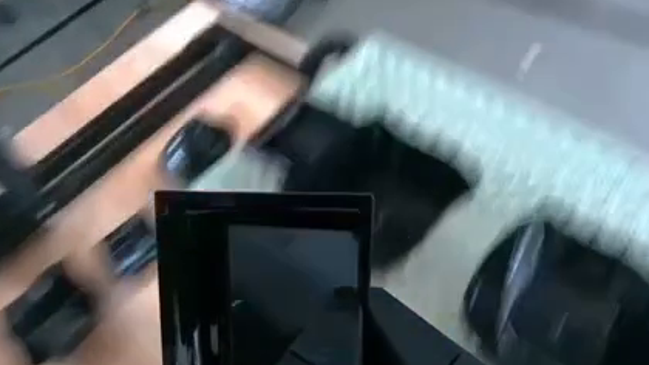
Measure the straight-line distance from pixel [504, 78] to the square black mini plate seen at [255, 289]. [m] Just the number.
1.784
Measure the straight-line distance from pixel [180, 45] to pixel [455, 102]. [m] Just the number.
0.480
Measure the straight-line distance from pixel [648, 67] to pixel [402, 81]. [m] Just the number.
1.624
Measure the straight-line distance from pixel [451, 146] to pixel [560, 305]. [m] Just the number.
0.123
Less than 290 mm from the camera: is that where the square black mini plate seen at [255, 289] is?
Yes
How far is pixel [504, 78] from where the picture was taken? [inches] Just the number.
69.0
